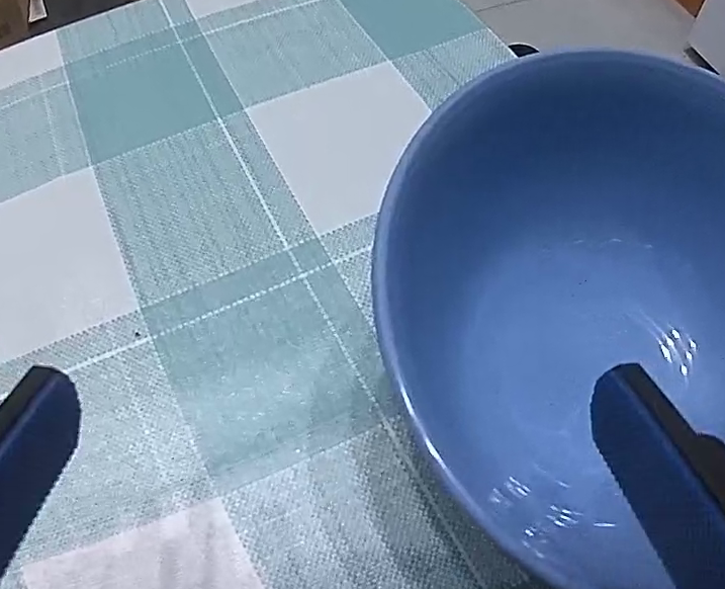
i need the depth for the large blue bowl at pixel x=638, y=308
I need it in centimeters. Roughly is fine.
About 22 centimeters
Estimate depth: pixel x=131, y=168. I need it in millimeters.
About 251 millimeters
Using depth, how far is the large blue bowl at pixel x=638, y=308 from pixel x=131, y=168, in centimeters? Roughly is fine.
About 22 centimeters
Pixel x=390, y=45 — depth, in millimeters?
About 295 millimeters
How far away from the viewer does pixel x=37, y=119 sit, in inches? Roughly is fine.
About 10 inches
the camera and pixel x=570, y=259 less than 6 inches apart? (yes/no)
No
